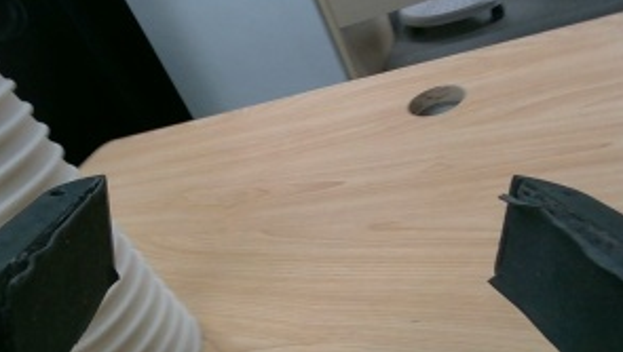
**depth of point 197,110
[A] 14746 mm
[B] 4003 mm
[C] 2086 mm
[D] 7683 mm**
C

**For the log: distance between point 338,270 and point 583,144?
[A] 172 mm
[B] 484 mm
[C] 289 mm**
A

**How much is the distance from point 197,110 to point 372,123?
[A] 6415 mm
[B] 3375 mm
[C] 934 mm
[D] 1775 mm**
D

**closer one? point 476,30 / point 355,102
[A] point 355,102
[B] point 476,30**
A

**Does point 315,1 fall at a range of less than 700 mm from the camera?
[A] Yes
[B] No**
B

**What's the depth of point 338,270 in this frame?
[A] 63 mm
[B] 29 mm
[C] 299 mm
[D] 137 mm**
C

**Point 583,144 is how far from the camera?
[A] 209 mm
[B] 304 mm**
B

